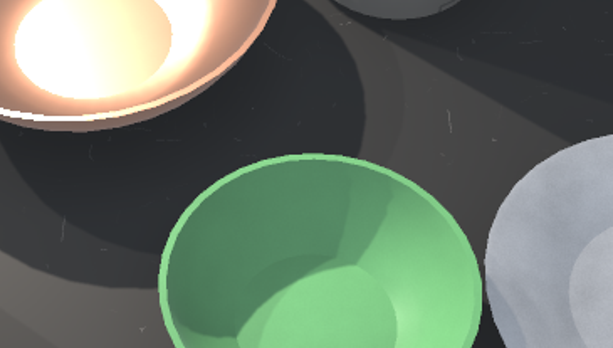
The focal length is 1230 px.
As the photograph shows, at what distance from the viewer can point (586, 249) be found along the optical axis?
536mm

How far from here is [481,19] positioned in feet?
2.040

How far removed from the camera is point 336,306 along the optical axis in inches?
20.24

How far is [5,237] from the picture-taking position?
53.3cm

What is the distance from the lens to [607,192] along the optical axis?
0.547m

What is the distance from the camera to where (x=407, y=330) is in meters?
0.506

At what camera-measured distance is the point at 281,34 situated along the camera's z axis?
2.008ft
